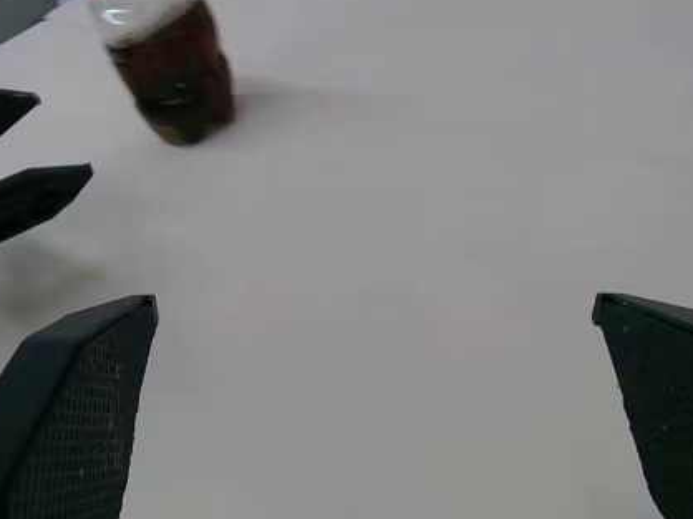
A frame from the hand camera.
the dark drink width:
6.0 centimetres.
